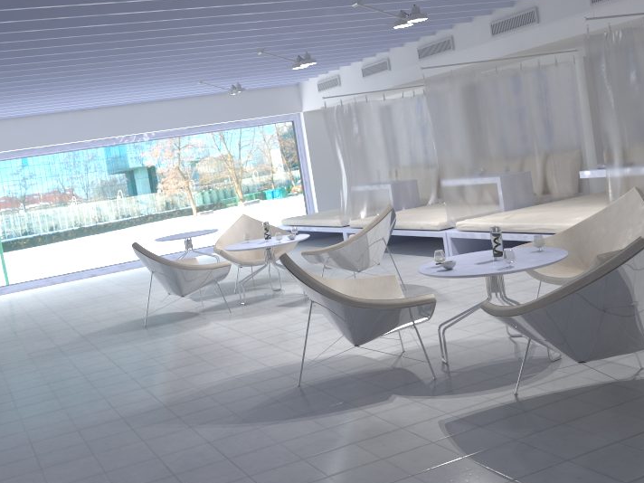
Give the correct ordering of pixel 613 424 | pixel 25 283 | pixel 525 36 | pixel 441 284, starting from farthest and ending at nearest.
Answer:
pixel 25 283
pixel 525 36
pixel 441 284
pixel 613 424

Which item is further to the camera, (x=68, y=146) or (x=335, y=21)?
(x=68, y=146)

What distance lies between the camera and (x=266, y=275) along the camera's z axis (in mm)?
9212

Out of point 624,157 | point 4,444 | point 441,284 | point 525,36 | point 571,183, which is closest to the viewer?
point 4,444

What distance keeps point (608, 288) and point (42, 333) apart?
5.73 metres

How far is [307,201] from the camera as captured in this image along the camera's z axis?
13.2 m

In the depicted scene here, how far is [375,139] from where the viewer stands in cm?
1039

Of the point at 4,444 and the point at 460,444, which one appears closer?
the point at 460,444

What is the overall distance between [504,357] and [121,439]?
212cm

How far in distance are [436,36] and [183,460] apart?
7.02 meters

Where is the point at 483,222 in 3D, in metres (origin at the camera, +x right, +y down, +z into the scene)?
(1.53, -0.18, 7.73)

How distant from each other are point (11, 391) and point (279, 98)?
823 cm

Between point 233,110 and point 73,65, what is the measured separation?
5.24 meters

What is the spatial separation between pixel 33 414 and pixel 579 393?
3077 millimetres

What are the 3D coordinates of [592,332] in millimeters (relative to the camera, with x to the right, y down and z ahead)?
(1136, 380, 3473)

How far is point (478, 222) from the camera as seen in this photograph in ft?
25.7

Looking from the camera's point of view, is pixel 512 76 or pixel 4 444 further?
pixel 512 76

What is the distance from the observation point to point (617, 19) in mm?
7114

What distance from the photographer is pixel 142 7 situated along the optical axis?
18.0 ft

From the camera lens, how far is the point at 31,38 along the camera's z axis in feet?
19.1

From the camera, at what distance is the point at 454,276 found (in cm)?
430

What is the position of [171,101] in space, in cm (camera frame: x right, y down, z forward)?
(-229, -213, 1202)

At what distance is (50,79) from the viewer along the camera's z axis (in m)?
8.21
